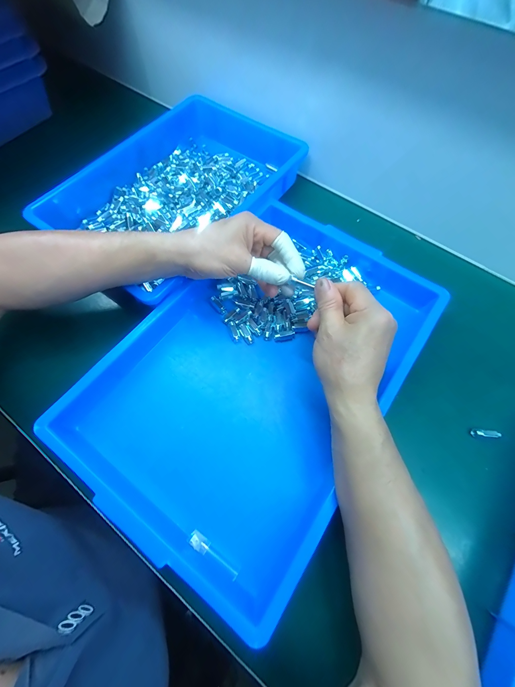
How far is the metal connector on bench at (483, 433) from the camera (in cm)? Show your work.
Edge pixels: (469, 432), (501, 434)
Physical size ≈ 3.9 cm
Size in the image = √((501 − 469)² + (434 − 432)²) = 32 px
Focal length ≈ 280 px
Depth = focal length × physical size / size in the image = 280 × 3.9 / 32 = 34.1 cm
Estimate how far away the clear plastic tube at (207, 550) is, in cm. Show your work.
Edge pixels: (190, 535), (236, 577)
Physical size ≈ 6.0 cm
Size in the image = √((236 − 190)² + (577 − 535)²) = 62 px
Depth = focal length × physical size / size in the image = 280 × 6.0 / 62 = 27.1 cm
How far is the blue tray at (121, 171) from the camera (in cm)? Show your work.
Edge pixels: (129, 292), (301, 140)
Physical size ≈ 35.6 cm
Size in the image = √((301 − 129)² + (292 − 140)²) = 230 px
Depth = focal length × physical size / size in the image = 280 × 35.6 / 230 = 43.3 cm
